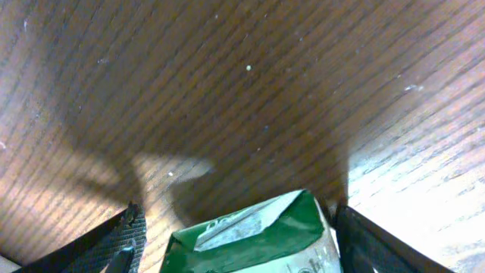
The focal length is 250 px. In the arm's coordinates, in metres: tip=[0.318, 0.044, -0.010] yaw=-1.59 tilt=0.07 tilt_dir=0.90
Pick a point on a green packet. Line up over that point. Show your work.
Green packet: pixel (270, 238)
Where the gripper would land: (239, 225)
Error right in the picture ~ 0.011 m
Error up in the picture ~ 0.005 m (measured parallel to the ground, though from here the point appears below the landing spot)
Picture right, in the arm's axes = (cos(yaw), sin(yaw)) = (cos(-1.59), sin(-1.59)) = (-0.019, -1.000)
Picture up, in the arm's axes = (-sin(yaw), cos(yaw)) = (1.000, -0.019)
Move = error right * picture right + error up * picture up = 0.011 * (-0.019, -1.000) + 0.005 * (1.000, -0.019) = (0.005, -0.011) m
Goal = tip + move = (0.318, 0.044) + (0.005, -0.011) = (0.323, 0.033) m
Length of the move = sqrt(0.005**2 + (-0.011)**2) = 0.012 m
Lined up to begin with (within 0.02 m)? 0.012 < 0.02, so yes
